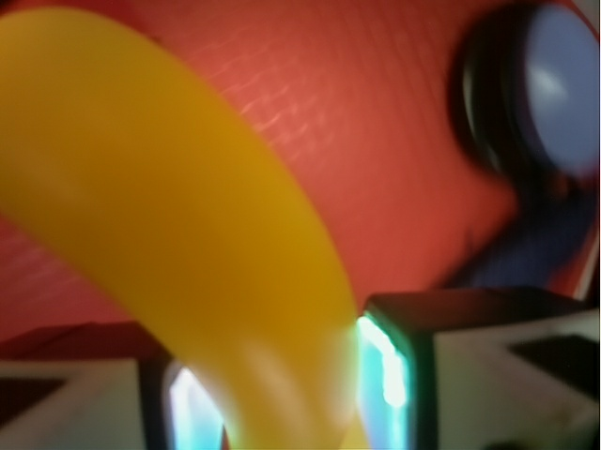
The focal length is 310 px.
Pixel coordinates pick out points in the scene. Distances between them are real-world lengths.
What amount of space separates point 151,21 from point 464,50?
0.117 meters

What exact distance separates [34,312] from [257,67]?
0.400 feet

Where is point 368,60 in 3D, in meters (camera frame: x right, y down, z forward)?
(0.030, -0.062, 0.111)

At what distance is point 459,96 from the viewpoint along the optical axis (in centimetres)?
12.2

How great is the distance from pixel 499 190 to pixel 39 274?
0.194 meters

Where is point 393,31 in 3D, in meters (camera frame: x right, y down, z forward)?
(0.040, -0.073, 0.109)

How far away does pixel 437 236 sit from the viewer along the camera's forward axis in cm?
13.8

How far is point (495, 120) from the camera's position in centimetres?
11.5

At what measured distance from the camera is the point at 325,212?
122 millimetres

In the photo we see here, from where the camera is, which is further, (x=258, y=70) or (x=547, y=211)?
(x=547, y=211)

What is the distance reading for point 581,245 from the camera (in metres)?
0.149

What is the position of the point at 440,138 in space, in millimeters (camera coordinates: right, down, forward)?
(64, -38, 125)

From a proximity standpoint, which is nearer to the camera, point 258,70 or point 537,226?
point 258,70

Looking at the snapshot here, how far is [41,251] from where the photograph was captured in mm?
106

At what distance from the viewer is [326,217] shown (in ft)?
0.403

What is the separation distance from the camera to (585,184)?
0.459 feet

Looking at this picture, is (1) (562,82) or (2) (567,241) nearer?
(1) (562,82)

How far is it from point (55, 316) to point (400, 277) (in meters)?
0.142

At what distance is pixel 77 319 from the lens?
0.373 ft

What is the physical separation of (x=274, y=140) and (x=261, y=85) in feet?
0.062

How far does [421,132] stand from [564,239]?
0.328ft
